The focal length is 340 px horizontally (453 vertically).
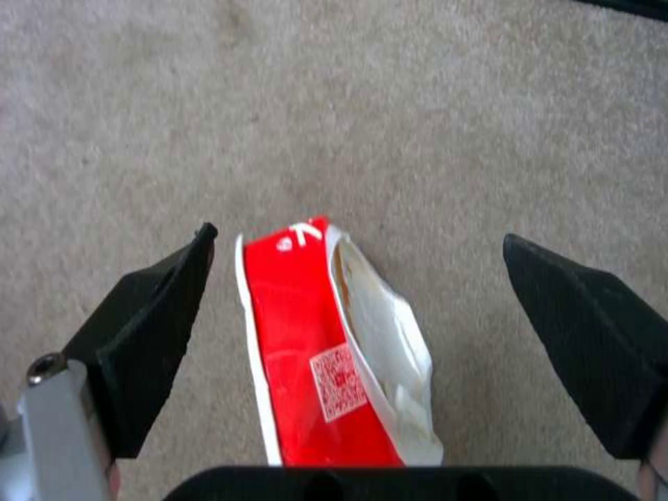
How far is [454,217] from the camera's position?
0.728 feet

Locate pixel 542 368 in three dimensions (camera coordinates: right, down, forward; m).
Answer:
(0.115, 0.047, 0.187)

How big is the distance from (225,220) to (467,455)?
0.18 metres

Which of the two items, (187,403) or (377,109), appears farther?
(377,109)

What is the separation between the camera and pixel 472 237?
217 mm

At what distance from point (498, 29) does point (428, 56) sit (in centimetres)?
7.0

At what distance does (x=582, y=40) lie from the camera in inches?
11.20

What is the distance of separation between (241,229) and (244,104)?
0.276ft

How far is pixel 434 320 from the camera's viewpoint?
0.20 meters

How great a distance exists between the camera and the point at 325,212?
0.22 metres

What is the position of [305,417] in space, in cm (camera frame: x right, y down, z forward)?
(-1.4, 5.7, 15.7)

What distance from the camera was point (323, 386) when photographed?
161 mm

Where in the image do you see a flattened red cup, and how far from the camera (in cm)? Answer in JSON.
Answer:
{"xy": [313, 347], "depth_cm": 16.9}

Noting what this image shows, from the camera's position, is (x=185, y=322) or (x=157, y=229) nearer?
(x=185, y=322)

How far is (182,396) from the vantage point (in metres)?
0.18

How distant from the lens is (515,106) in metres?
0.26

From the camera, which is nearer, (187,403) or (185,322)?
(185,322)

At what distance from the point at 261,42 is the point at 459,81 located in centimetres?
16.4
